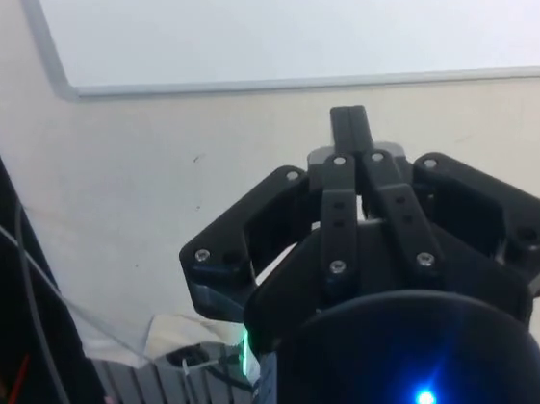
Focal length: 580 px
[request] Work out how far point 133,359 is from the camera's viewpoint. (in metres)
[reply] around 0.973m
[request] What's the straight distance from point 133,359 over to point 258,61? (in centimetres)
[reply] around 60.0cm
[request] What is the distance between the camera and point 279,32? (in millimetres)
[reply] around 559mm
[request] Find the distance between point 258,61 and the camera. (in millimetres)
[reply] around 581mm
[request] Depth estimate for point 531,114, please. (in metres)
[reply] around 0.611m
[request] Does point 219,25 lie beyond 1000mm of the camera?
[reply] no
